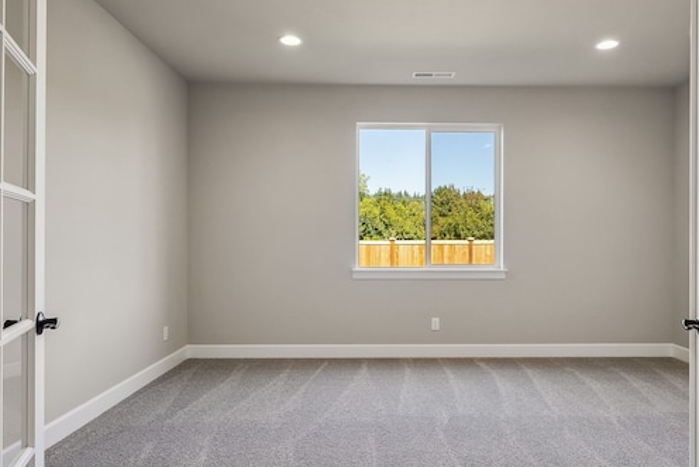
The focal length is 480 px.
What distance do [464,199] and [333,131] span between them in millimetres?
1435

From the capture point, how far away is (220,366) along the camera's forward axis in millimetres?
4329

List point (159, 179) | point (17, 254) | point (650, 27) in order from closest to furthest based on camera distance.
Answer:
1. point (17, 254)
2. point (650, 27)
3. point (159, 179)

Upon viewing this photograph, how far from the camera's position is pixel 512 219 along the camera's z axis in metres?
4.58

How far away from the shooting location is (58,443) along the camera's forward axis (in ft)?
8.89

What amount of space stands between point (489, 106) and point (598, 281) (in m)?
2.00

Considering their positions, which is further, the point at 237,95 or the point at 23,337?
the point at 237,95

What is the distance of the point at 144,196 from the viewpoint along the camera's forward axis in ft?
12.6

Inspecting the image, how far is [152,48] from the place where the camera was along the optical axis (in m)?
3.92

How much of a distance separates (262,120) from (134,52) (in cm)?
127

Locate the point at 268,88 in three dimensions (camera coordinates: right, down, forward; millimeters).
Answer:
(-763, -1381, 4703)

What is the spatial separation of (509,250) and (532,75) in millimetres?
1609

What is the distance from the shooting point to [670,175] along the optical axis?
14.7 feet

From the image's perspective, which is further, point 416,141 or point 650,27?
point 416,141

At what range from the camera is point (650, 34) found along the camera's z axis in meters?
3.40

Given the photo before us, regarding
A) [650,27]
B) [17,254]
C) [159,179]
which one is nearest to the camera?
[17,254]

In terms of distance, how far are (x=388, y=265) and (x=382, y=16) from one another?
2.30 metres

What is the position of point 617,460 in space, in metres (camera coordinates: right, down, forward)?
(1.36, 1.15, 2.33)

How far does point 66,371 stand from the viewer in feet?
9.35

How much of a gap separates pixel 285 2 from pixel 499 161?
2564 mm

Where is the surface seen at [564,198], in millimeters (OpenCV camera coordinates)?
(2089, -340, 4563)

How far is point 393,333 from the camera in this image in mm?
4601
